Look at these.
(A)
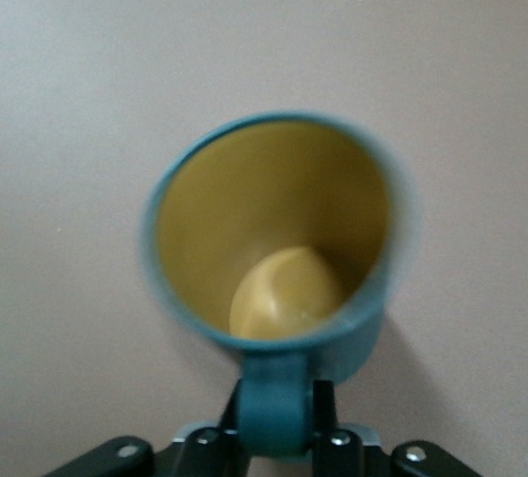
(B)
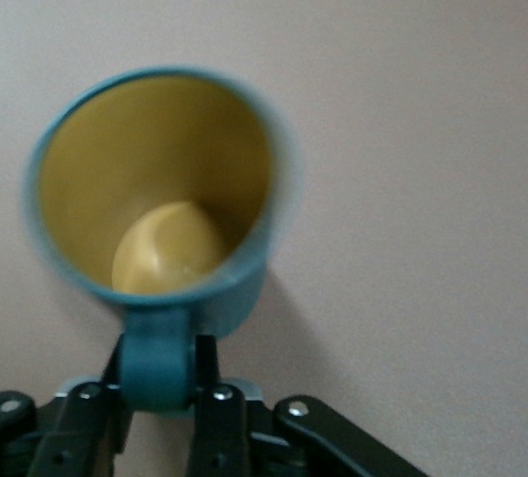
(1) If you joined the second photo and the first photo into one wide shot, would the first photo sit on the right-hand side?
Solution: no
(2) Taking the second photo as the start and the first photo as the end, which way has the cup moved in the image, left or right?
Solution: right
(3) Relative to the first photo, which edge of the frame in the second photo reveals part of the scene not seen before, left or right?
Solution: right
